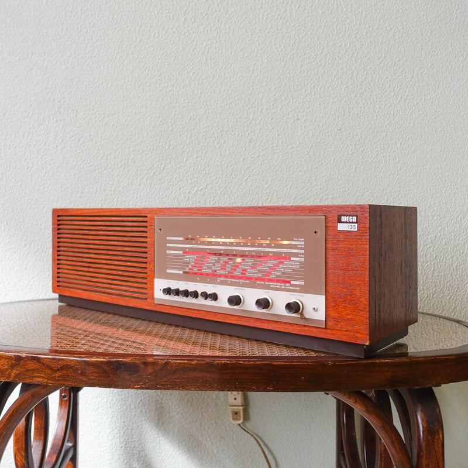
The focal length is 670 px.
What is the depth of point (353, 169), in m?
1.397
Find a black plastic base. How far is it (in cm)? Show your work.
Pixel: (241, 328)
Edges: (58, 300), (405, 335)
Span in pixels = √((405 − 58)² + (335 − 300)²) = 349 px
True span ≈ 52.1 cm
Depth = focal length × true span ÷ span in pixels = 670 × 52.1 ÷ 349 = 100.0 cm
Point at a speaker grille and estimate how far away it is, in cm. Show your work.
Pixel: (103, 255)
Edges: (57, 241), (147, 267)
Span in pixels = √((147 − 57)² + (267 − 241)²) = 94 px
True span ≈ 16.7 cm
Depth = focal length × true span ÷ span in pixels = 670 × 16.7 ÷ 94 = 119.0 cm
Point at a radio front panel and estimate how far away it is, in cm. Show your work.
Pixel: (243, 266)
Edges: (155, 257), (324, 274)
Span in pixels = √((324 − 155)² + (274 − 257)²) = 170 px
True span ≈ 25.1 cm
Depth = focal length × true span ÷ span in pixels = 670 × 25.1 ÷ 170 = 98.9 cm
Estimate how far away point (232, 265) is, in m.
1.004
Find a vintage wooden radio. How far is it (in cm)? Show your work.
Pixel: (248, 269)
Edges: (52, 257), (415, 281)
Span in pixels = √((415 − 52)² + (281 − 257)²) = 364 px
True span ≈ 53.7 cm
Depth = focal length × true span ÷ span in pixels = 670 × 53.7 ÷ 364 = 98.8 cm
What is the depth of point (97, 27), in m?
1.558
